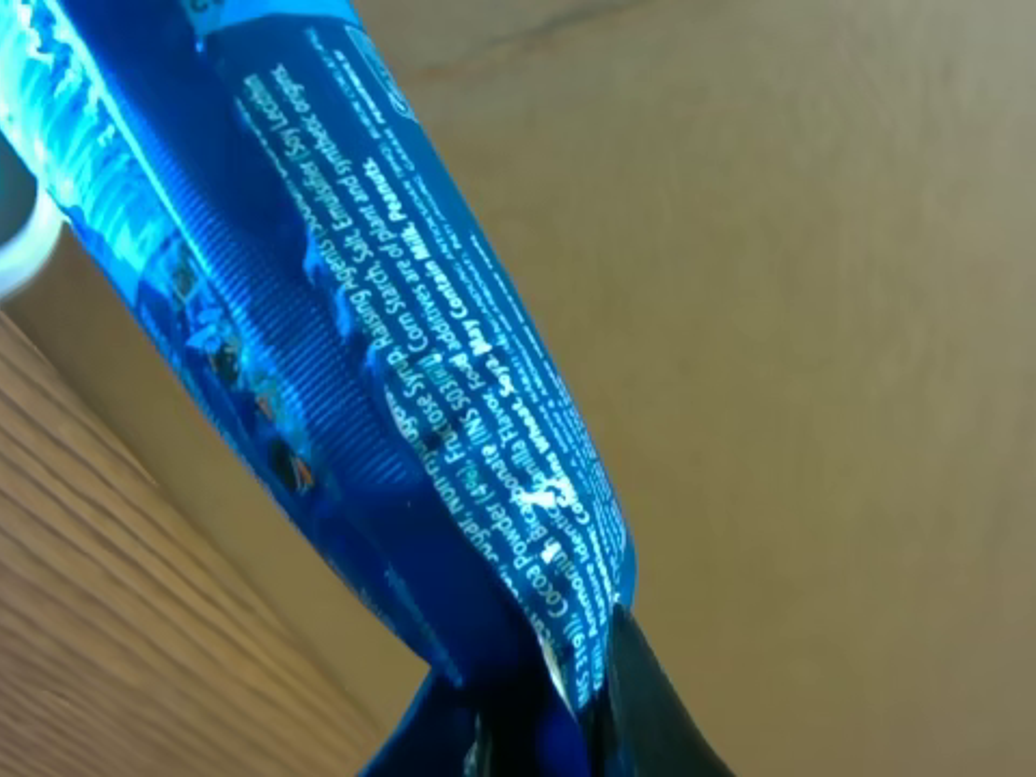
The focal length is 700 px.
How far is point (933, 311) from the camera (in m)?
0.248
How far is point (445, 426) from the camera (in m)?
0.076
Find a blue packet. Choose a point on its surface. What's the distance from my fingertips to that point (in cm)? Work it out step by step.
Where the fingertips would meet: pixel (544, 642), depth ≈ 9.5 cm
Blue packet: pixel (214, 130), depth ≈ 7.7 cm
Forward = object depth − fingertip depth = 7.7 − 9.5 = -1.8 cm
Right of the fingertips ≈ -3.6 cm
Down from the fingertips ≈ -6.3 cm
Total distance = √(forward² + right² + down²) = √((-1.8)² + (-3.6)² + (-6.3)²) = 7.5 cm
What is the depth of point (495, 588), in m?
0.073
